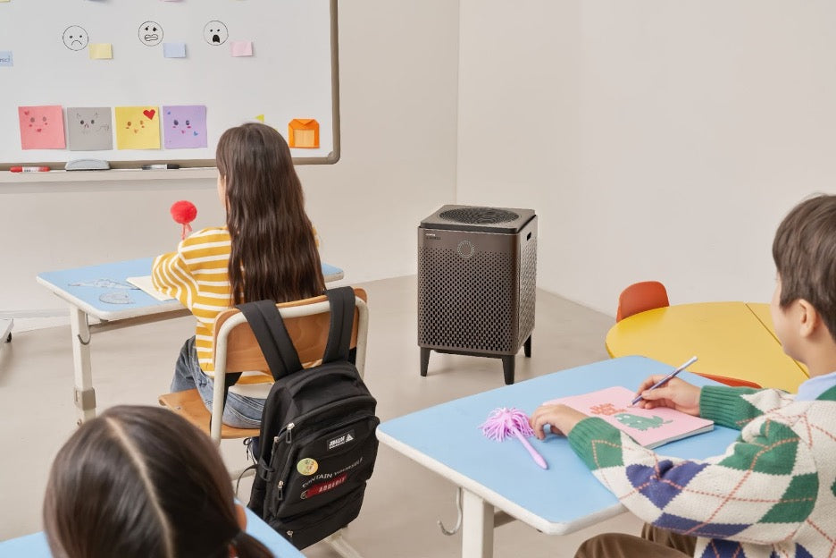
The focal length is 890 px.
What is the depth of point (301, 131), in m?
4.539
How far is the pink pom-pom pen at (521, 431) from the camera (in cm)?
156.5
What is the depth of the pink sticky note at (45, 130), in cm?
399.6
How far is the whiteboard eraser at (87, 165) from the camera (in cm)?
409.4
